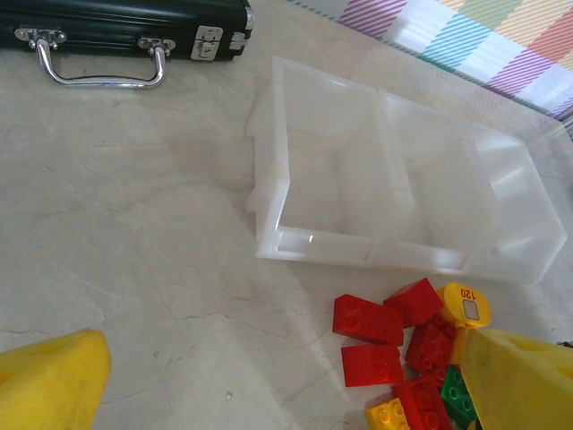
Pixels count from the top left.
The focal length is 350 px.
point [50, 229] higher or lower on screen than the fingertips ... Higher.
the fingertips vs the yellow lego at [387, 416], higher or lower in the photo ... Higher.
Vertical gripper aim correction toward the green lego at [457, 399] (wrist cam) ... Down.
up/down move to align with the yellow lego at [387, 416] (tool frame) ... Down by 0.201 metres.
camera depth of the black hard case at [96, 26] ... 0.303 metres.
